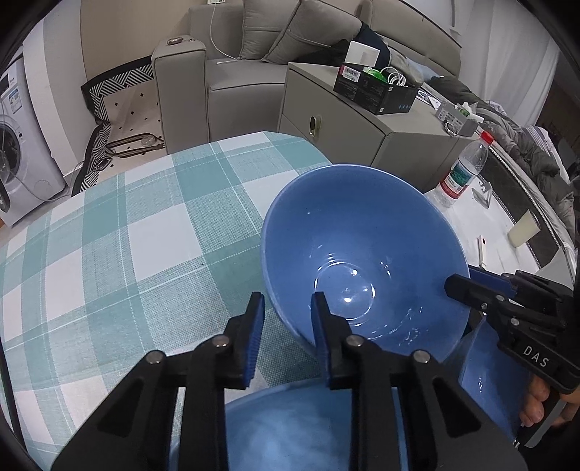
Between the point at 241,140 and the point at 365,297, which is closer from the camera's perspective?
the point at 365,297

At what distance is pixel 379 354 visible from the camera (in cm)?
6.9

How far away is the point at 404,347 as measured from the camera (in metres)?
0.144

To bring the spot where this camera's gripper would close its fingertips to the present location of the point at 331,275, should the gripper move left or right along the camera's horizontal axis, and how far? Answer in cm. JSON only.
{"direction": "right", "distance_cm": 3.9}

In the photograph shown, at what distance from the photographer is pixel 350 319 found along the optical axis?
18.5 centimetres

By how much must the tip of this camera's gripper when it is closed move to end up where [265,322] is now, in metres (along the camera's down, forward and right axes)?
(0.037, 0.055, -0.020)

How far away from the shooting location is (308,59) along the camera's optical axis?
84.5cm

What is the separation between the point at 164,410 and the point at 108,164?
1289 millimetres

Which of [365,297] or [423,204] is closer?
[423,204]

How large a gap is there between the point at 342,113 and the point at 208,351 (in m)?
0.507

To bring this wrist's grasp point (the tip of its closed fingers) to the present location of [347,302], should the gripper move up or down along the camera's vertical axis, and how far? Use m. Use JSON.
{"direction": "down", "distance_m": 0.021}

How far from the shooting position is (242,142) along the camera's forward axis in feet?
1.026

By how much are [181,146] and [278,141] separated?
0.672m

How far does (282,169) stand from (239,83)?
66.6 centimetres

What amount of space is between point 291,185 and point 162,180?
7.80 inches

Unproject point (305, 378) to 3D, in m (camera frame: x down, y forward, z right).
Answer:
(0.117, 0.164, 0.014)

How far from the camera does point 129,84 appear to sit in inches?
34.11

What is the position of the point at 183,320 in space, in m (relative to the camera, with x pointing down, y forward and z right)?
(0.071, 0.173, -0.093)

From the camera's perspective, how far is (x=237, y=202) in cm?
25.0

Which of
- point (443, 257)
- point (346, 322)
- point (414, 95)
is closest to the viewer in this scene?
point (346, 322)

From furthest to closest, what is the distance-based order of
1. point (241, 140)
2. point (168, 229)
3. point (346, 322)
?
point (241, 140) > point (168, 229) > point (346, 322)

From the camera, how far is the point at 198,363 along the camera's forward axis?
0.064m

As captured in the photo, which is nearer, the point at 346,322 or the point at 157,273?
the point at 346,322

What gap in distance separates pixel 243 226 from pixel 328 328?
0.551 ft

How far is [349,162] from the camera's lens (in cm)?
47.5

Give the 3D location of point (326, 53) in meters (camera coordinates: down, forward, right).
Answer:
(-0.930, 0.798, 0.189)

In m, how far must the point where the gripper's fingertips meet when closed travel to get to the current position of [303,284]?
0.048
